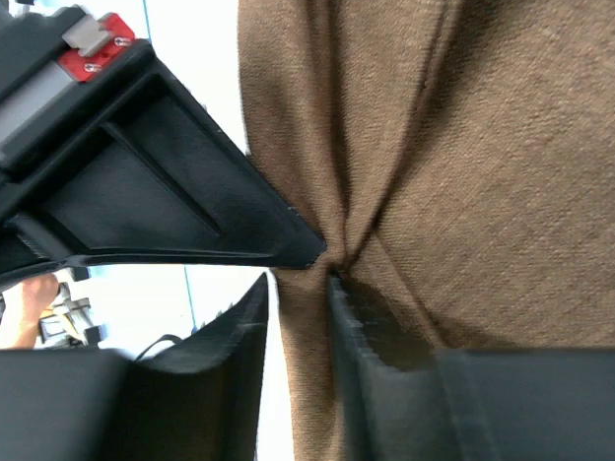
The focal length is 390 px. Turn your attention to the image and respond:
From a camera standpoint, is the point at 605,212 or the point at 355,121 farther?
the point at 355,121

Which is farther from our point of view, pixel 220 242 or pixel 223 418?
pixel 220 242

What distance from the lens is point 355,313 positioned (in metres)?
0.11

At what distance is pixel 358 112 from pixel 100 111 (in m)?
0.08

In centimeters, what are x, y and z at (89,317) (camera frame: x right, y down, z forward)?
(-40.5, 16.2, 70.5)

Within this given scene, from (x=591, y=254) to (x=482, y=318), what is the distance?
0.03 metres

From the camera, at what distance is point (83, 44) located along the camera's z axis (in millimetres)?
95

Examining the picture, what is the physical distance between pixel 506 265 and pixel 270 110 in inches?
3.46

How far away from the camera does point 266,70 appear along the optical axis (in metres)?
0.13

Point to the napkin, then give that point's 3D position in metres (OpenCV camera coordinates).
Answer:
[484, 191], at (0.047, -0.010, 0.103)

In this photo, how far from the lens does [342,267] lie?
0.14 m

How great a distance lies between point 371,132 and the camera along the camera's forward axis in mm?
126

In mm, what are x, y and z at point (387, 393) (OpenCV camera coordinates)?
(13, 26, 60)

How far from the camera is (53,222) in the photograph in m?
0.12

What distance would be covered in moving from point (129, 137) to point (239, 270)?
0.12m

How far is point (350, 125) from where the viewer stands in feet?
0.43

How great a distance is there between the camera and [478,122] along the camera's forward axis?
3.98 inches

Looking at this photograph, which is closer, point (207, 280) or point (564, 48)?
point (564, 48)
